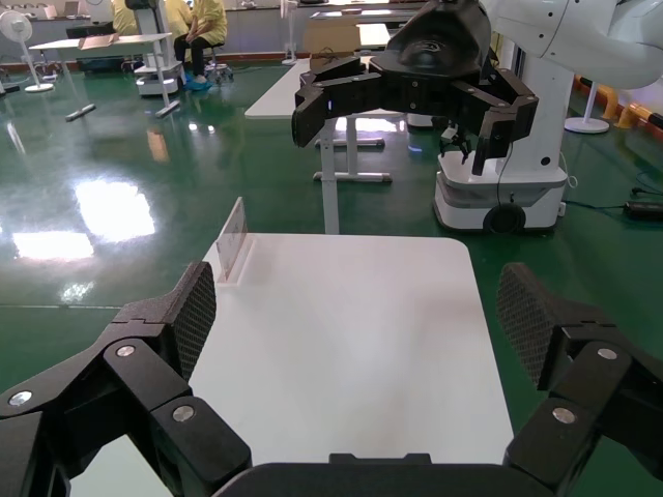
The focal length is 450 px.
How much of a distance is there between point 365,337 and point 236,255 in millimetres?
301

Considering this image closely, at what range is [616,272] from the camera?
1.57m

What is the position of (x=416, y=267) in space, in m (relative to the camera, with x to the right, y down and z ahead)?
(0.162, 0.037, 0.856)

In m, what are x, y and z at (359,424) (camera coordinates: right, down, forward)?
(0.036, 0.225, 0.574)

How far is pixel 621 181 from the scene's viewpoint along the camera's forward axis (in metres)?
2.12

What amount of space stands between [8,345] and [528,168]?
1.89 meters

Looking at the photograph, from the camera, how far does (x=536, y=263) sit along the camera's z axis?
1.61 metres

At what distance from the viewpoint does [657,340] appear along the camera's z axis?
1301mm

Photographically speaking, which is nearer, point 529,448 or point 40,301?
point 529,448

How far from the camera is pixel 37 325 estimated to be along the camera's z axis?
5.098 feet

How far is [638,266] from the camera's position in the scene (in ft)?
5.25

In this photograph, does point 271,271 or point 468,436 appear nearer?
point 468,436

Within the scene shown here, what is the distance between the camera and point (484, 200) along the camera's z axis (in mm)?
1699

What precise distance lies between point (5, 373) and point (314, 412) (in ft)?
4.18

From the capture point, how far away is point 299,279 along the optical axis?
32.18 inches

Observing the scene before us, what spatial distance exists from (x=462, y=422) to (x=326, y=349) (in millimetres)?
215

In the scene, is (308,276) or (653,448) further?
(308,276)

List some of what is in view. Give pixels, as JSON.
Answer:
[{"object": "clear sign holder", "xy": [233, 240]}]
